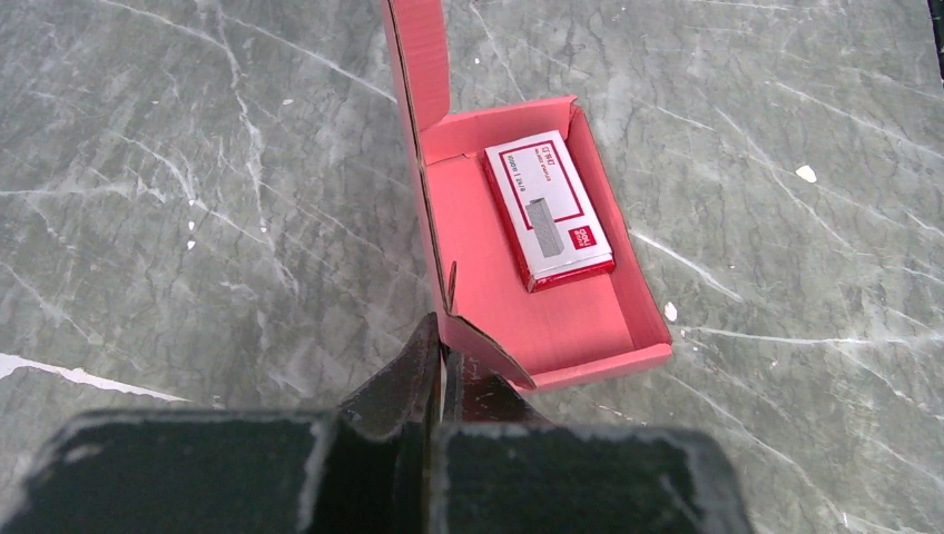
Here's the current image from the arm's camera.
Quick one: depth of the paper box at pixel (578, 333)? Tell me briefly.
Depth: 0.208 m.

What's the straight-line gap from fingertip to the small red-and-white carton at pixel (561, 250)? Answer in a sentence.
I estimate 0.076 m.

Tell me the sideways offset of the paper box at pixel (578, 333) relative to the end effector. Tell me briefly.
0.052 m right, roughly.

